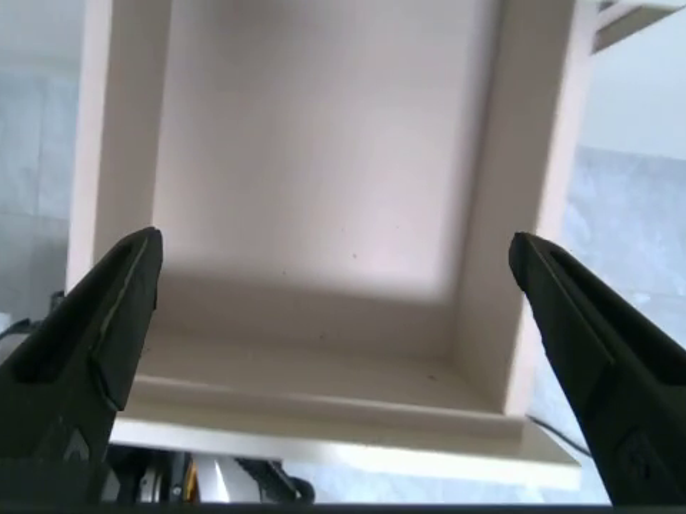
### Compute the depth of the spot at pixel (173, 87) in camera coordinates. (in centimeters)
About 43.5 cm.

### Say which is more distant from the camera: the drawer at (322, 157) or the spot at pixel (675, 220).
The spot at pixel (675, 220) is the farther one.

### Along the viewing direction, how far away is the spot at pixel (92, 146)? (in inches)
Roughly 12.7 in from the viewpoint.

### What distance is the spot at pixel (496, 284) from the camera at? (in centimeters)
It's 39.5 cm away.

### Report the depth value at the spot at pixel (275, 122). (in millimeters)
The depth is 452 mm.

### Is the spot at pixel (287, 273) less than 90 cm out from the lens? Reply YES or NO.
YES

